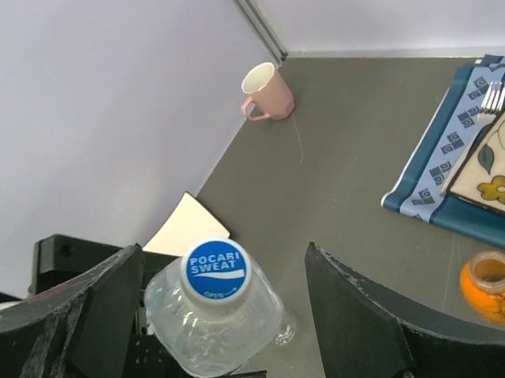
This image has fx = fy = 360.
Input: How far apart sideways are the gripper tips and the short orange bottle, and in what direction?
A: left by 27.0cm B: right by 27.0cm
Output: B
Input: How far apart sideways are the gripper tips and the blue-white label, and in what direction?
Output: left by 0.3cm
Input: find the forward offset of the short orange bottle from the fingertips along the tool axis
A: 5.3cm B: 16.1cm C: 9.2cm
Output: C
